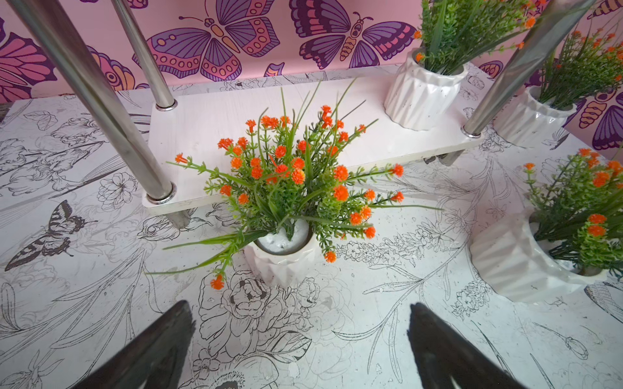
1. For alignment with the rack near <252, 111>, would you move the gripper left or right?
Left
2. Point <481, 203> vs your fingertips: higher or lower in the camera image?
Higher
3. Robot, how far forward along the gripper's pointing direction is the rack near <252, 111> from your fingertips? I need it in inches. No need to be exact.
12in
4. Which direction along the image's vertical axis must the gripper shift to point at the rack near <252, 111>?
Up
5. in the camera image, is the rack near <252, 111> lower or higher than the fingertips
Higher
